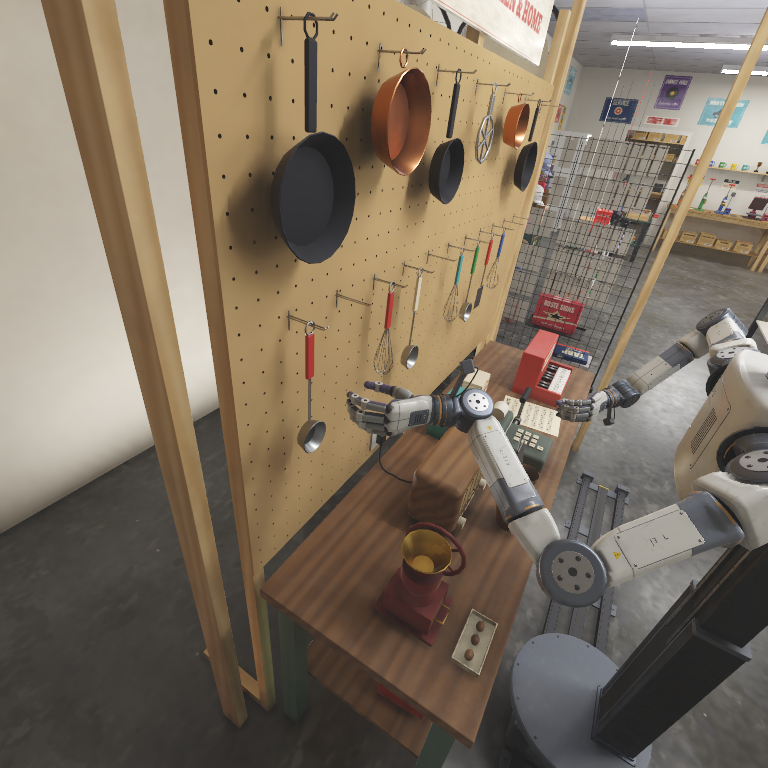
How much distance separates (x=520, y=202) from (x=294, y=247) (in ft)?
5.66

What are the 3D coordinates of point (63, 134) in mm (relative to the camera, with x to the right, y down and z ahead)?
(-1293, -1006, 1697)

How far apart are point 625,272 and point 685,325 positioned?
224.6cm

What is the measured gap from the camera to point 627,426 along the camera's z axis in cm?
331.1

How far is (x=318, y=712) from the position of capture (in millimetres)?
1551

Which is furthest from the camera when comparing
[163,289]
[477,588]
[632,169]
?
[632,169]

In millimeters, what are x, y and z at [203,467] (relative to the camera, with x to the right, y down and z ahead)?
(-1077, 498, 2510)

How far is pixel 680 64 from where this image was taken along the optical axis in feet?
24.05

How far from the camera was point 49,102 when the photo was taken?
1.62 metres

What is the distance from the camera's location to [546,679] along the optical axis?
148.1cm

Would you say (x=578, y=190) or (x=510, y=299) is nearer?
(x=578, y=190)

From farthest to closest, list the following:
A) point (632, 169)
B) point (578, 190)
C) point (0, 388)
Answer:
point (578, 190) → point (632, 169) → point (0, 388)

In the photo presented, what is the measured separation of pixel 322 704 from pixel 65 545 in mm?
1426

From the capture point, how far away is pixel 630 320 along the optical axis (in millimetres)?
2448

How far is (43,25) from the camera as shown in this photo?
153.5 cm

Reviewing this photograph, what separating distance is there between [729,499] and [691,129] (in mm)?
10759

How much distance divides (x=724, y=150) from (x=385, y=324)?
417.26 inches

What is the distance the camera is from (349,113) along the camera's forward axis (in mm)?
778

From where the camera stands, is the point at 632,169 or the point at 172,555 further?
the point at 632,169

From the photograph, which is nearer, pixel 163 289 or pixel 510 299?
pixel 163 289

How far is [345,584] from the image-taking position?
113.3cm

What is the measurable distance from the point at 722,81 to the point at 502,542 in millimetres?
10665

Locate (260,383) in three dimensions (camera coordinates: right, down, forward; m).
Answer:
(-0.243, -0.001, 0.829)
